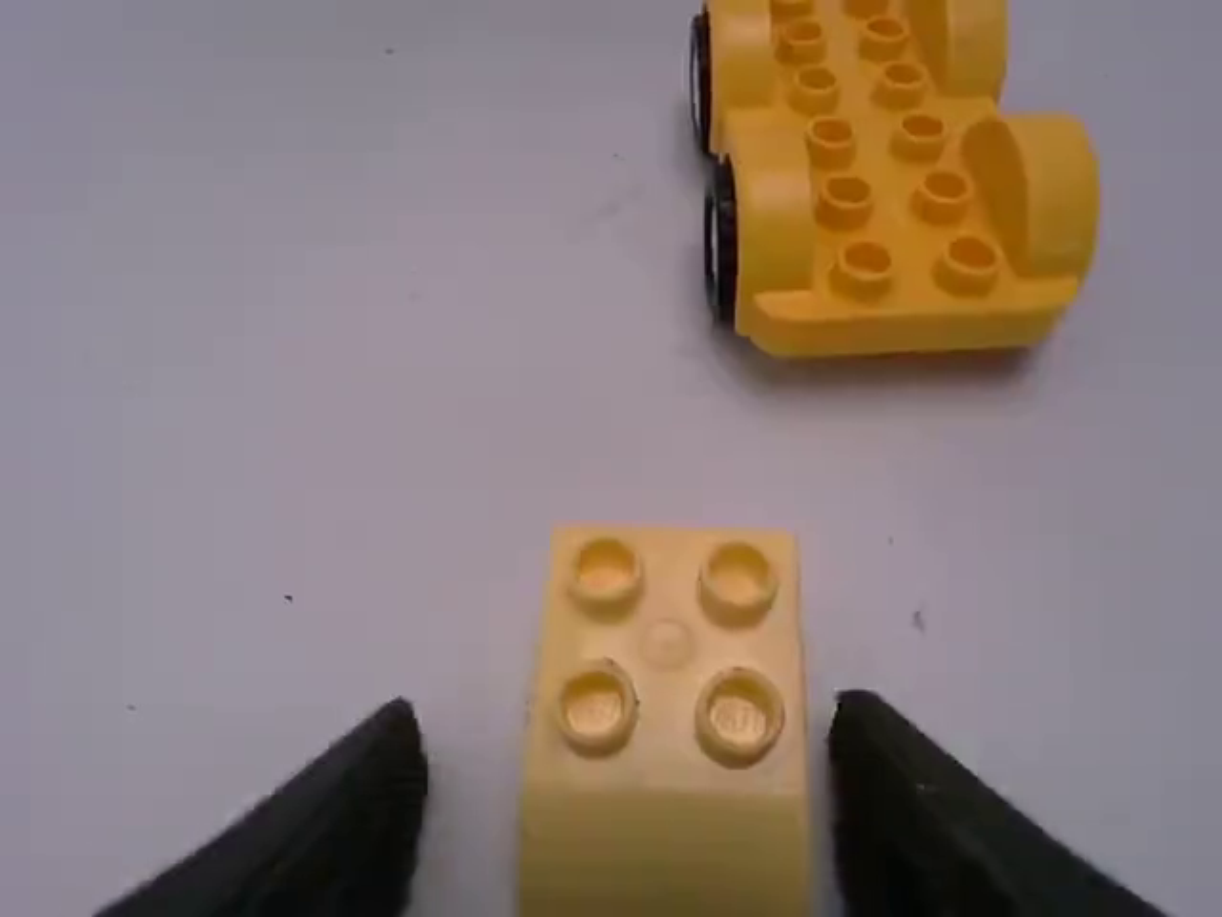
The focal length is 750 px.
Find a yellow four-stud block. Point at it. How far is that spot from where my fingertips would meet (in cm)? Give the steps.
Where the fingertips would meet: at (631, 736), depth: about 9.5 cm
Yellow four-stud block: at (669, 820), depth: about 7.9 cm
Forward = object depth - fingertip depth = 7.9 - 9.5 = -1.6 cm
Right of the fingertips: about 0.4 cm
Down from the fingertips: about 0.3 cm
Distance = sqrt(forward^2 + right^2 + down^2) = sqrt((-1.6)^2 + 0.4^2 + 0.3^2) = 1.7 cm
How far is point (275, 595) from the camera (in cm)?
11.7
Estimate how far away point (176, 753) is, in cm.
10.5
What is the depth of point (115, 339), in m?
0.15
